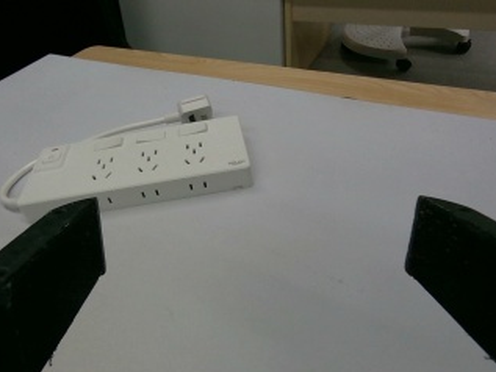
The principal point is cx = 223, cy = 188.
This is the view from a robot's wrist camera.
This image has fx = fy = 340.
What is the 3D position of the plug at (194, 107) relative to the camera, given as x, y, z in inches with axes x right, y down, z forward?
[-1.2, -3.5, 14.4]
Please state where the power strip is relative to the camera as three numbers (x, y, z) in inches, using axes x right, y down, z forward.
[-1.7, -1.0, 12.3]
